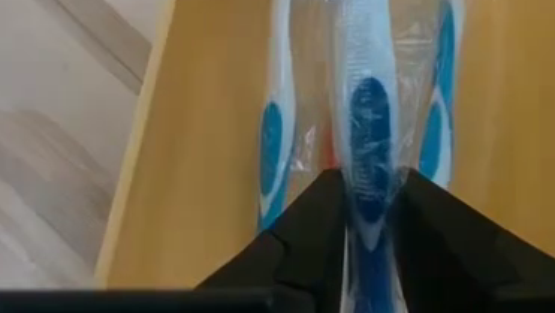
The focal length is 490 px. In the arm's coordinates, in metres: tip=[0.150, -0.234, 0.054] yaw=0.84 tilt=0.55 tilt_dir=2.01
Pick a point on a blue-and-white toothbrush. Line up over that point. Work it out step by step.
Blue-and-white toothbrush: pixel (278, 122)
Where the gripper would land: (371, 179)
Gap right in the image ≈ -0.018 m
Gap up in the image ≈ 0.017 m
Image right, in the arm's axes = (cos(yaw), sin(yaw)) = (cos(0.84), sin(0.84)) = (0.667, 0.745)
Image up, in the arm's axes = (-sin(yaw), cos(yaw)) = (-0.745, 0.667)
Move = gap right × image right + gap up × image up = -0.018 × (0.667, 0.745) + 0.017 × (-0.745, 0.667) = (-0.025, -0.002) m
Goal = tip + move = (0.150, -0.234) + (-0.025, -0.002) = (0.125, -0.236) m
Length of the move = √((-0.025)² + (-0.002)²) = 0.025 m
Lined up already (within 0.02 m)? 0.025 ≥ 0.02, so no
